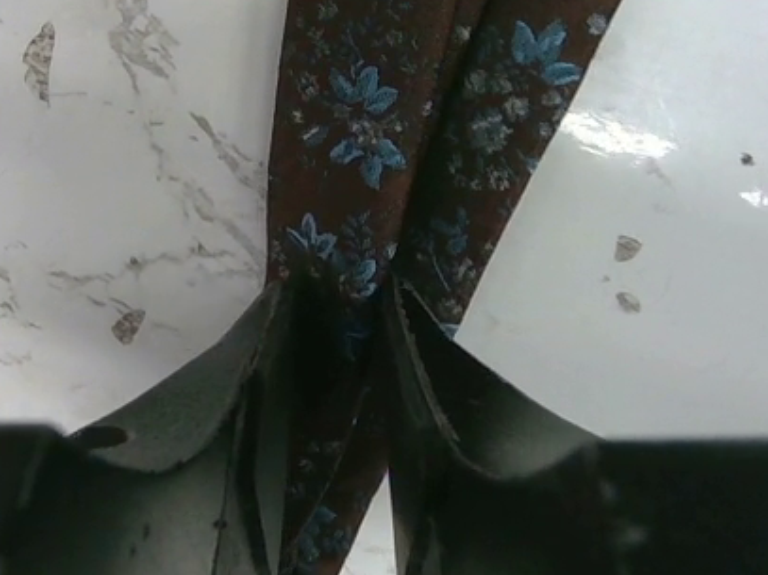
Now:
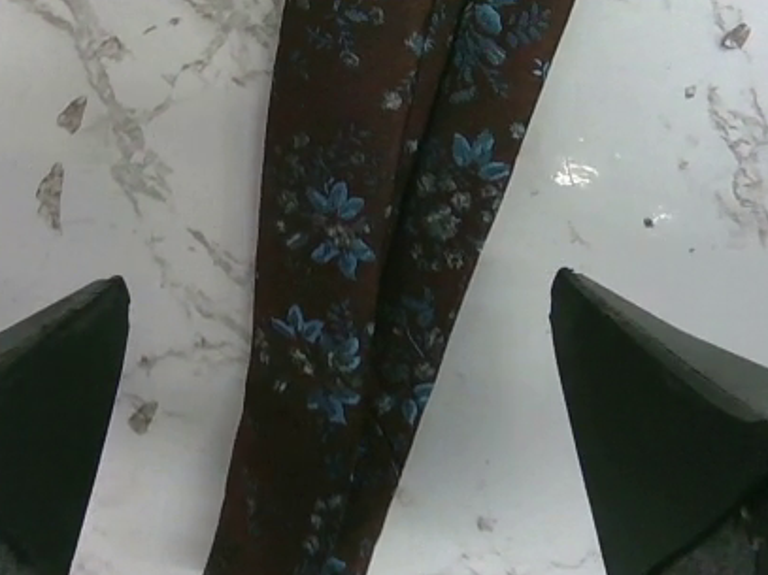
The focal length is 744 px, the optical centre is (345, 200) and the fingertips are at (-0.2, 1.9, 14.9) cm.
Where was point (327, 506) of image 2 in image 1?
[321, 450]
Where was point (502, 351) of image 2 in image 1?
[546, 296]
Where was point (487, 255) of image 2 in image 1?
[540, 179]
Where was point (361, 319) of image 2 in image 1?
[381, 238]
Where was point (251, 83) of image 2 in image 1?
out of view
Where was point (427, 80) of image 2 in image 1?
out of view
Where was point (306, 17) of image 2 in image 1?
out of view
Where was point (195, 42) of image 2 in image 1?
out of view
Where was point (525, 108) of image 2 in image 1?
out of view
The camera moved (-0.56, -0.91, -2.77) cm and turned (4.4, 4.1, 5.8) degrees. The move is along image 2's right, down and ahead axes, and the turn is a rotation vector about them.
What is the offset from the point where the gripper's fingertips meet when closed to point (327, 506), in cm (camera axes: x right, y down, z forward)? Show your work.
Match in image 1: (321, 450)
Lens distortion: small
With the camera's turn undone = (321, 450) rotated by (-4.4, -4.1, -5.8) degrees = (295, 520)
Parallax in x = 295 - 327 = -32 px
Pixels from centre = 295 - 345 = -50 px
Depth = (focal length · move right - pixels from centre · move ahead) / parallax = (744 · (-0.56) - (-50) · (-2.77)) / (-32) = (-416.64 - 138.5) / (-32) = -555.14 / (-32) = 17.3 cm
Right of the camera = (x - centre x) · depth / focal length = (327 - 345) · 17.3 / 744 = -0.4 cm
Down from the camera = (y - centre y) · depth / focal length = (506 - 200) · 17.3 / 744 = 7.1 cm
Offset = (right, down, depth) - fingertips = (-0.4, 7.1, 17.3) - (-0.2, 1.9, 14.9) = (-0.2, 5.2, 2.4) cm
Would closing now pinch that exact spot? no
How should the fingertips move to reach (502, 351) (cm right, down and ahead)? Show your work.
Match in image 1: (546, 296)
Lens distortion: small
With the camera's turn undone = (546, 296) rotated by (-4.4, -4.1, -5.8) degrees = (503, 334)
Parallax in y = 334 - 351 = -17 px
Pixels from centre = 334 - 200 = 134 px
Depth = (focal length · move down - pixels from centre · move ahead) / parallax = (744 · (-0.91) - 134 · (-2.77)) / (-17) = (-677.04 - (-371.18)) / (-17) = -305.86 / (-17) = 18.0 cm
Right of the camera = (x - centre x) · depth / focal length = (502 - 345) · 18.0 / 744 = 3.8 cm
Down from the camera = (y - centre y) · depth / focal length = (351 - 200) · 18.0 / 744 = 3.7 cm
Offset = (right, down, depth) - fingertips = (3.8, 3.7, 18.0) - (-0.2, 1.9, 14.9) = (4.0, 1.8, 3.1) cm
Would closing now pinch that exact spot? no
